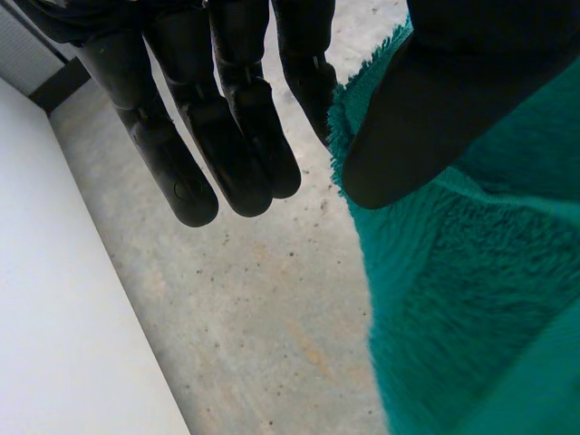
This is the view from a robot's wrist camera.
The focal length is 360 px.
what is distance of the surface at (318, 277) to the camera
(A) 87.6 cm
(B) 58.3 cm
(B) 58.3 cm
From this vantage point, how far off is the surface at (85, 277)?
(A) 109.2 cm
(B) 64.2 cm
(B) 64.2 cm
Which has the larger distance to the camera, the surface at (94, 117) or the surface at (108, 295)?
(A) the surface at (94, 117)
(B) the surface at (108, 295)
(A) the surface at (94, 117)
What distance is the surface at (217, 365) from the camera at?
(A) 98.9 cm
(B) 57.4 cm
(B) 57.4 cm
